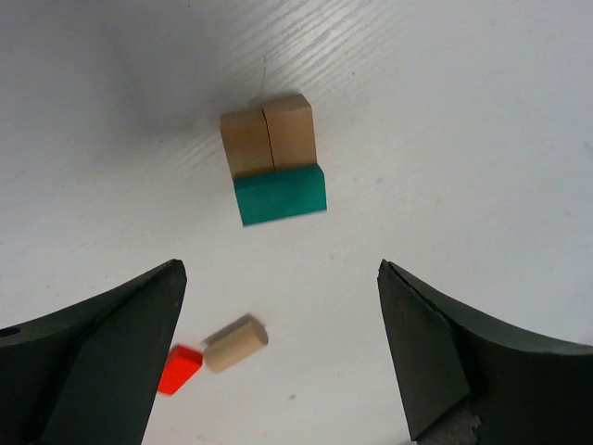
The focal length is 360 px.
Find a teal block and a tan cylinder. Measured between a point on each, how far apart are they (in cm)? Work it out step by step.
Teal block: pixel (271, 197), depth ~ 20.1 cm
Tan cylinder: pixel (247, 338), depth ~ 28.9 cm
Difference across the image ~ 10.8 cm
Depth difference = 28.9 - 20.1 = 8.8 cm
Distance = sqrt(difference across the image**2 + depth difference**2) = sqrt(10.8**2 + 8.8**2) = 13.9 cm
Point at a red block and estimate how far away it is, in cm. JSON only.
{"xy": [183, 361], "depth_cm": 30.3}
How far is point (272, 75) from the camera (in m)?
0.201
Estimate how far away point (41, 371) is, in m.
0.066
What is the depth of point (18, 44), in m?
0.172
